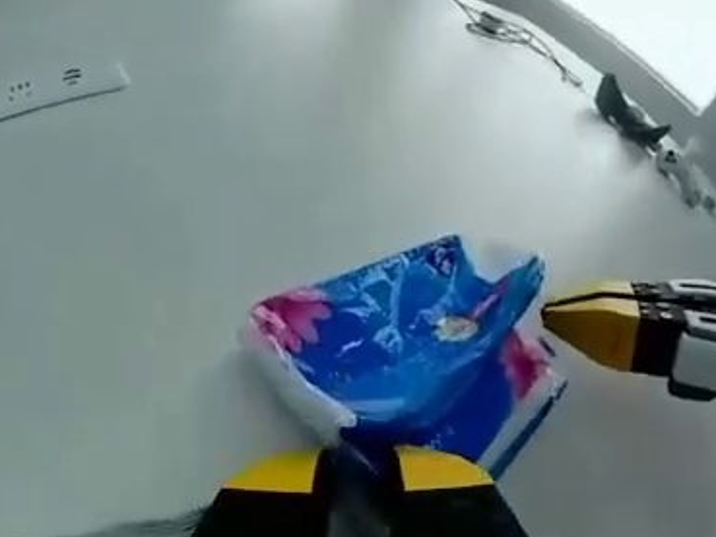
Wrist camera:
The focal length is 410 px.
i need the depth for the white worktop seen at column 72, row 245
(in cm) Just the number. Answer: 15.2
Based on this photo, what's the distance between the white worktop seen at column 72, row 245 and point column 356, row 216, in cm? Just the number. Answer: 14.7
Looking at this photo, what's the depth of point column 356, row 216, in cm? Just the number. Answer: 22.4
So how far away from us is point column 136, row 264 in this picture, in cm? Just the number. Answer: 15.9
